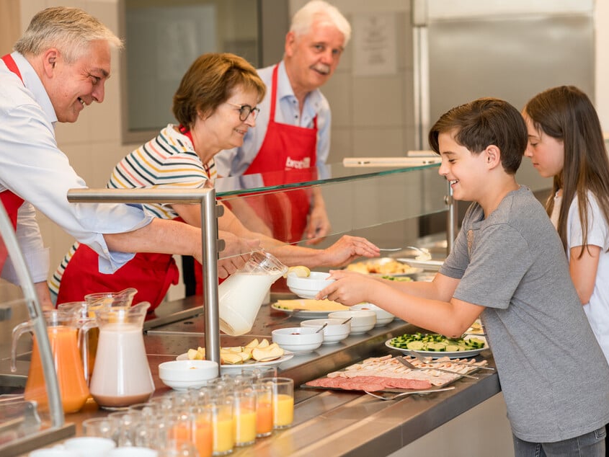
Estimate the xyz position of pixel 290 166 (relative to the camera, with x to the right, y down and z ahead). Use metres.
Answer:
(-0.06, -0.26, 3.74)

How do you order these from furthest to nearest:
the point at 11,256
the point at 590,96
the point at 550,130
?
the point at 590,96, the point at 550,130, the point at 11,256

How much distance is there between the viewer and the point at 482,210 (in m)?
2.18

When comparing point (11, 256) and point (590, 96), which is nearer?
point (11, 256)

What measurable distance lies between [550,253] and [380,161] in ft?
3.17

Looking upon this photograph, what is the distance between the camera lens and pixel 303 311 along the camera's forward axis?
8.45ft

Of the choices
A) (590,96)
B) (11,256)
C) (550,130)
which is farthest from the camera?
(590,96)

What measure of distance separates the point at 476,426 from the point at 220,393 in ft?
2.98

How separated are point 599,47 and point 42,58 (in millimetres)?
3561

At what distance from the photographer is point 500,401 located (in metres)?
2.42

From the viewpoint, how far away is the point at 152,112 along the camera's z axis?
4.87 m

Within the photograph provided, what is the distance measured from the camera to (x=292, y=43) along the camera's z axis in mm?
3843

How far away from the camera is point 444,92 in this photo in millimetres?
5137

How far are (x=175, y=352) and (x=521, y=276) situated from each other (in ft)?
2.66

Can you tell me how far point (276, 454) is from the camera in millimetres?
1594

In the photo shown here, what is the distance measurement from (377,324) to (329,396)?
59 centimetres

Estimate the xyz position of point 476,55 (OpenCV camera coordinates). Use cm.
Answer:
(96, -97, 506)

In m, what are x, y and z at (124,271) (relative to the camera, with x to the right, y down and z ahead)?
(-0.51, 0.12, 2.58)

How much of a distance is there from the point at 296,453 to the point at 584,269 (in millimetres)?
1150

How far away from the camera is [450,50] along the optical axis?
5.10 metres

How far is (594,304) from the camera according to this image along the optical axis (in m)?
2.48

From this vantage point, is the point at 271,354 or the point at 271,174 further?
the point at 271,174

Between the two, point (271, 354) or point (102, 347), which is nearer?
point (102, 347)
